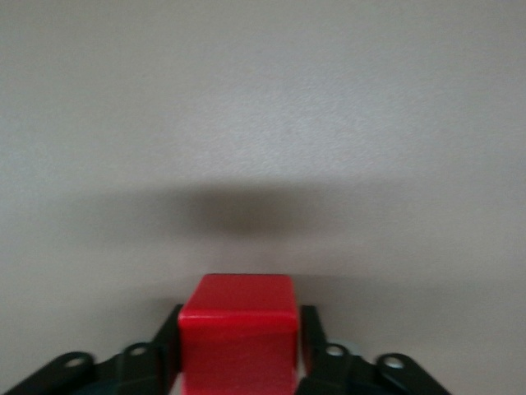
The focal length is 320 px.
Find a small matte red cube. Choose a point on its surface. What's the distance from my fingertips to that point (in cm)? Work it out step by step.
Where the fingertips would meet: at (245, 321), depth ≈ 16.4 cm
Small matte red cube: at (238, 321), depth ≈ 13.3 cm
Ahead = object depth − fingertip depth = 13.3 − 16.4 = -3.1 cm
Right of the fingertips ≈ -0.1 cm
Down from the fingertips ≈ -1.2 cm
Straight-line distance = √(ahead² + right² + down²) = √((-3.1)² + (-0.1)² + (-1.2)²) = 3.3 cm
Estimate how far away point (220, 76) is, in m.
0.168
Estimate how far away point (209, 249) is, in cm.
17.6
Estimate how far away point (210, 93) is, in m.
0.169
